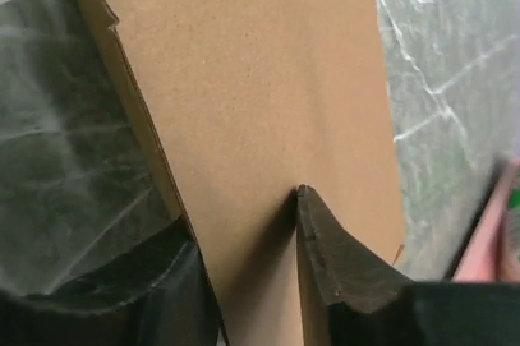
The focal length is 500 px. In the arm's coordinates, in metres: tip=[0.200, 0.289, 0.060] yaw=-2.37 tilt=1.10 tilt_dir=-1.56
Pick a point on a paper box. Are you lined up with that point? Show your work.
Paper box: at (231, 15)
Spot straight below the gripper: (143, 170)
Gap right in the image ~ -0.023 m (measured parallel to the ground, though from here the point appears right of the landing spot)
Gap up in the image ~ 0.051 m
Image right, in the arm's axes = (cos(yaw), sin(yaw)) = (cos(-2.37), sin(-2.37)) = (-0.717, -0.697)
Image up, in the arm's axes = (-sin(yaw), cos(yaw)) = (0.697, -0.717)
Move = gap right * image right + gap up * image up = -0.023 * (-0.717, -0.697) + 0.051 * (0.697, -0.717) = (0.052, -0.021) m
Goal = tip + move = (0.200, 0.289) + (0.052, -0.021) = (0.252, 0.268) m
Length of the move = sqrt(0.052**2 + (-0.021)**2) = 0.056 m
Lined up (within 0.02 m)? 0.056 >= 0.02, so no
